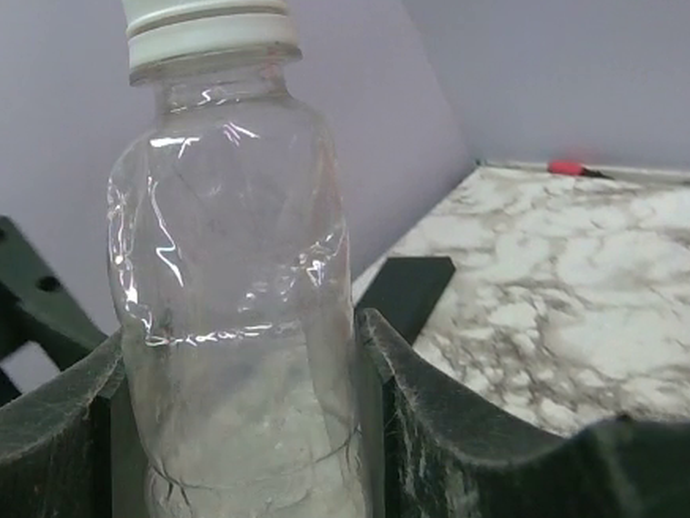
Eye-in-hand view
the point at column 281, row 412 camera depth: 10.7 cm
estimated depth of the point at column 187, row 191: 9.9 cm
distance from camera to the point at column 204, row 21: 10.0 cm
the point at column 542, row 109 range from camera: 87.4 cm
